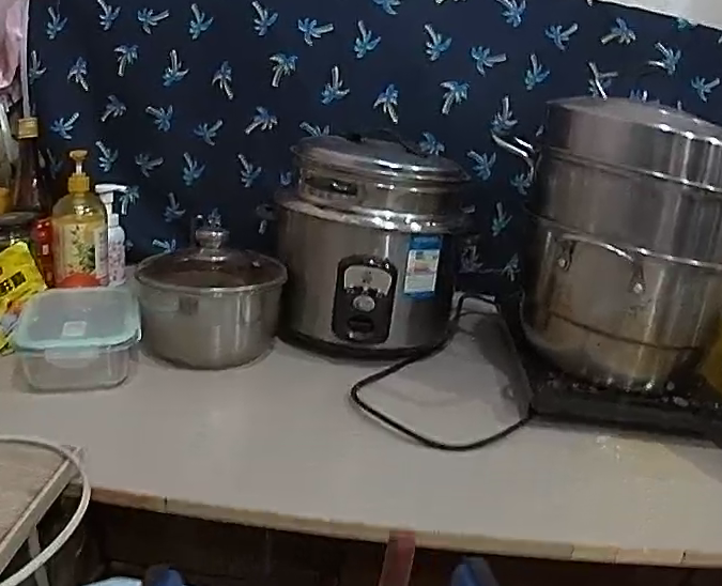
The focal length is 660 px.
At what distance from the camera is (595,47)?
0.948 m

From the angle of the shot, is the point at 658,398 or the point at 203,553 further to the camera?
the point at 658,398

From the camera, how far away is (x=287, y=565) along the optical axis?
59.2cm

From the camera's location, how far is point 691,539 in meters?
0.538

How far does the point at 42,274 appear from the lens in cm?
86.5

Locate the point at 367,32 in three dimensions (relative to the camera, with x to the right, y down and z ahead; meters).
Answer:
(0.015, -0.405, 0.965)

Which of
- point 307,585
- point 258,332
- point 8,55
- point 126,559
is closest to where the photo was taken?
point 307,585

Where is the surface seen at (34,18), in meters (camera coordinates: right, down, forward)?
(-0.547, -0.502, 0.978)

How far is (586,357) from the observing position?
734 mm

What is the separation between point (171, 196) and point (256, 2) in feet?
1.210

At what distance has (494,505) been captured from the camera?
0.570 m

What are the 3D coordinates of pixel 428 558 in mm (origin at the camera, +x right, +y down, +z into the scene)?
(64, 238, 559)

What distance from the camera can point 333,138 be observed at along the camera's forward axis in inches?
33.17

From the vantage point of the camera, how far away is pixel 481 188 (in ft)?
3.405

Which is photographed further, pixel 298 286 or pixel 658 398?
pixel 298 286

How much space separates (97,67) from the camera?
1016mm

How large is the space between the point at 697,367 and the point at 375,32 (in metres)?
0.662

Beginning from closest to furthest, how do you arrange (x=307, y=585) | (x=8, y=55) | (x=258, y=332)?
1. (x=307, y=585)
2. (x=258, y=332)
3. (x=8, y=55)

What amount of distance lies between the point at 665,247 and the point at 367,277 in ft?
1.137

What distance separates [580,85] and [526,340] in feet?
1.437

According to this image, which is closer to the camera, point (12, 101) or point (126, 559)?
point (126, 559)

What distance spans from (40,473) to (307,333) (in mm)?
406

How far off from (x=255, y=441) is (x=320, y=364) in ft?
0.662
